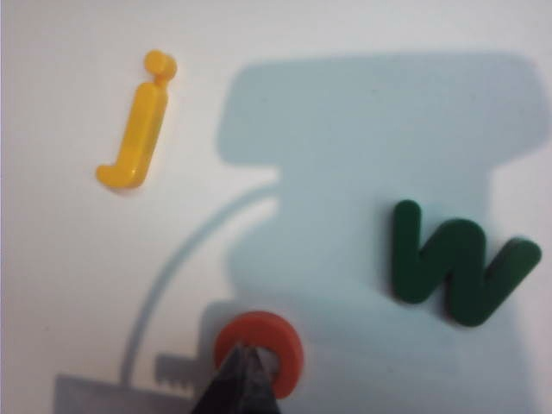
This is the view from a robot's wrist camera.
| far object the point at (x=485, y=258) vs the point at (x=168, y=48) | the point at (x=168, y=48) |
| closer to camera (the point at (x=11, y=223) vs the point at (x=307, y=374)) | the point at (x=307, y=374) |
| camera range to the point at (x=170, y=291) | 11.3 cm |
| sensor-to-point at (x=252, y=349) distance | 9.4 cm |
| the point at (x=191, y=106) → the point at (x=252, y=349) length | 6.7 cm |
| range to the point at (x=191, y=106) | 11.1 cm |
| the point at (x=11, y=223) distance from the point at (x=170, y=291) | 5.9 cm |
